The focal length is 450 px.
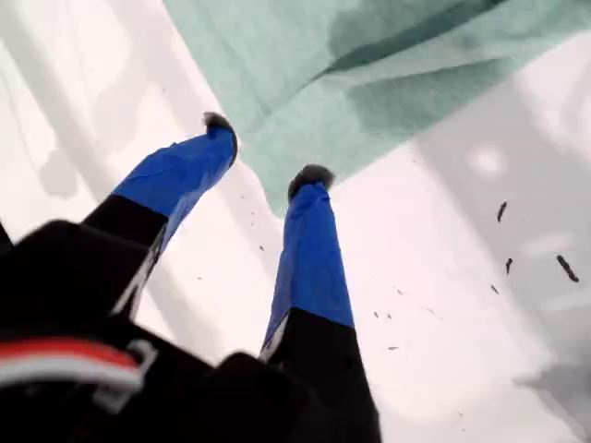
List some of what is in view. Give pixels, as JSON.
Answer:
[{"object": "cloth", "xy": [369, 65]}]

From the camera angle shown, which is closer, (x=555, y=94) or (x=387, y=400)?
(x=555, y=94)

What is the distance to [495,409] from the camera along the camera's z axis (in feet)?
0.95

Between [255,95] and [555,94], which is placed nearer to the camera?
[555,94]

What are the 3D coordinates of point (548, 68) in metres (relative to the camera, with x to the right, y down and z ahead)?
(0.119, -0.071, 0.213)

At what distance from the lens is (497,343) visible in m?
0.27

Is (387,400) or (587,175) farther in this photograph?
(387,400)

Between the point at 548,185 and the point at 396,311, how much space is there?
0.12 meters

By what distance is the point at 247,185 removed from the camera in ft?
1.12

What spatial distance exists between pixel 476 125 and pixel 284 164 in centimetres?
12.6

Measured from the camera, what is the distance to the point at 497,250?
255 mm

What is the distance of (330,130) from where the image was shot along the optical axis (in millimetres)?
281

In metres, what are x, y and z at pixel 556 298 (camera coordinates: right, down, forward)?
(0.142, 0.041, 0.246)

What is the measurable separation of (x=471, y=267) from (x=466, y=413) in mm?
107

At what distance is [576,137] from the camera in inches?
8.69

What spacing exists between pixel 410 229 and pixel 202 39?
19.4 centimetres

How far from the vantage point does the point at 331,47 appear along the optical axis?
254mm

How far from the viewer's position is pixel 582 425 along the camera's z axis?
0.26m
